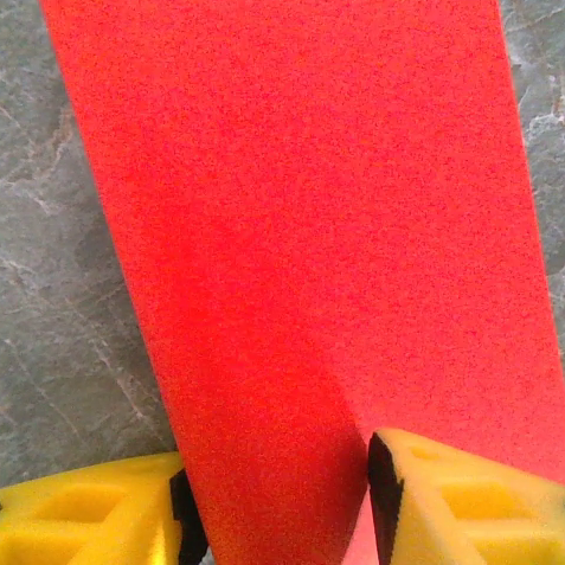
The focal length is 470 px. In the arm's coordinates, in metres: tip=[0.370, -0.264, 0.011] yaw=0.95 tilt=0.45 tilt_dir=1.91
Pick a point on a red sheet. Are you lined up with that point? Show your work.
Red sheet: pixel (309, 165)
Going straight down, the gripper lands at: (273, 454)
Offset right in the picture: about 0.006 m
Offset up in the picture: about 0.057 m
Picture right, in the arm's axes = (cos(yaw), sin(yaw)) = (cos(0.95), sin(0.95)) = (0.582, 0.813)
Picture up, in the arm's axes = (-sin(yaw), cos(yaw)) = (-0.813, 0.582)
Move = offset right * picture right + offset up * picture up = 0.006 * (0.582, 0.813) + 0.057 * (-0.813, 0.582) = (-0.043, 0.038) m
New position = tip + move = (0.370, -0.264) + (-0.043, 0.038) = (0.327, -0.226) m
Length of the move = sqrt((-0.043)^2 + 0.038^2) = 0.057 m
Lined up (within 0.02 m)? 0.057 >= 0.02, so no
